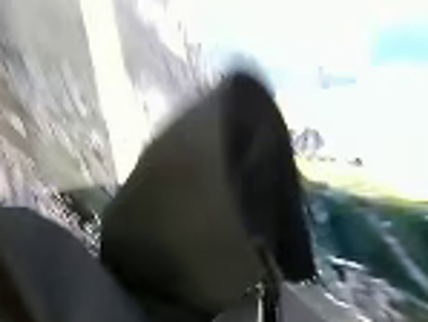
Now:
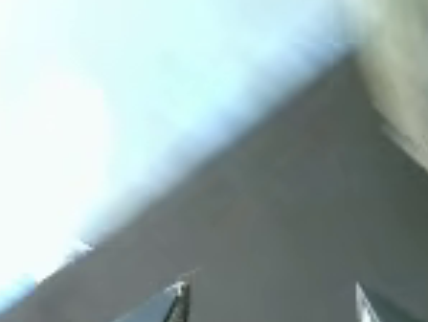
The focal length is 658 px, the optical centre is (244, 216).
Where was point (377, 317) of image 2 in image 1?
on the gripper
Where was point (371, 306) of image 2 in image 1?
on the gripper
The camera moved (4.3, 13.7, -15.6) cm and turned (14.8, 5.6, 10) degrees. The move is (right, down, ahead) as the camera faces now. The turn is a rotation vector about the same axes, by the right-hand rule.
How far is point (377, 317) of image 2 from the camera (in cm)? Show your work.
In image 1: it moves with the camera, so can't triangulate
Estimated depth ≈ 14.4 cm
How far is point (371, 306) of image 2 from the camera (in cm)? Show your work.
In image 1: it moves with the camera, so can't triangulate
Estimated depth ≈ 15.0 cm
